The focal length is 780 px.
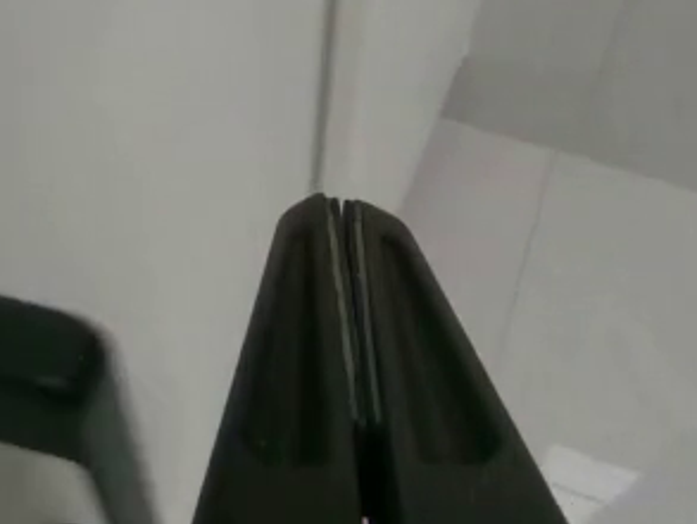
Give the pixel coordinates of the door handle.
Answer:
(10, 363)

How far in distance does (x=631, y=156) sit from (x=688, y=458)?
1.433 ft

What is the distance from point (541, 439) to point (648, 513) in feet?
0.41

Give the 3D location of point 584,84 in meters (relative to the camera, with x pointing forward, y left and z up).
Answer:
(1.065, -0.313, 0.237)

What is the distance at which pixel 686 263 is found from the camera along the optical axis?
106.8 cm

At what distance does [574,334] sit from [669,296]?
15.0 cm

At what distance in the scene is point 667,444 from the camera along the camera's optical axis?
88.6cm

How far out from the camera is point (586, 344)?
0.97 meters

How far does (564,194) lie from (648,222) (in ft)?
0.38

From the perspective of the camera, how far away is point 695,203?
3.752 feet

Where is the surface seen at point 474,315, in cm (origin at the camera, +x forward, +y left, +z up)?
(97.9, -15.4, -6.6)

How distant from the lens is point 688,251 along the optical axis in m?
1.08

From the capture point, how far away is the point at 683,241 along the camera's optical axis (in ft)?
3.59

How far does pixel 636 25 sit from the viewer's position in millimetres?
984

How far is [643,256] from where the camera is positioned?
1071 mm
